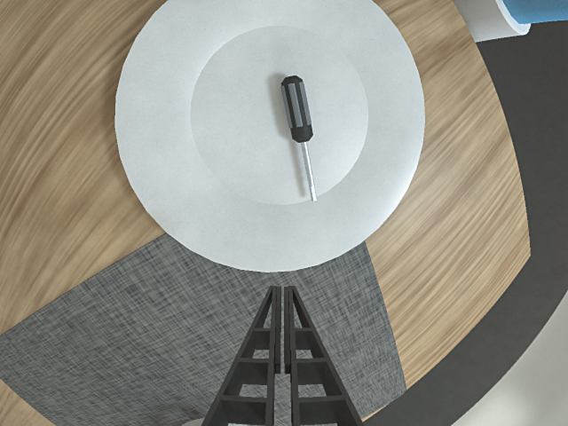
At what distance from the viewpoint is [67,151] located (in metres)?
0.142

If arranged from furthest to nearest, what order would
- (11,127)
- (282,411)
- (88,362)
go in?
(282,411)
(88,362)
(11,127)

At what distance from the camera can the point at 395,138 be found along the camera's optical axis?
0.183m

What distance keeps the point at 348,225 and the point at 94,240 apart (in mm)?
182

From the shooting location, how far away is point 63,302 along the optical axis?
0.167m

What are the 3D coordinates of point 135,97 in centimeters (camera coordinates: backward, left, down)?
(-13.4, 8.5, -6.6)

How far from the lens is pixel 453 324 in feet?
0.981

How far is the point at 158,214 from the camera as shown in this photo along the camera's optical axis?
0.156 meters

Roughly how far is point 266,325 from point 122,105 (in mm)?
193

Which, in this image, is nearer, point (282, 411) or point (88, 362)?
point (88, 362)

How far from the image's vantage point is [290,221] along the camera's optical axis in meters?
0.185

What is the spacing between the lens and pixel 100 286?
17.3cm

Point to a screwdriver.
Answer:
(299,121)

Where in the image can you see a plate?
[238, 133]

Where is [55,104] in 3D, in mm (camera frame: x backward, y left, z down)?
(-130, 151, -72)

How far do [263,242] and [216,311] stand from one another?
0.071m

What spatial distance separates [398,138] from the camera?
0.602 ft

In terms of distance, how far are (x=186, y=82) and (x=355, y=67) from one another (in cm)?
11.1

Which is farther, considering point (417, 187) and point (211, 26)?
point (417, 187)
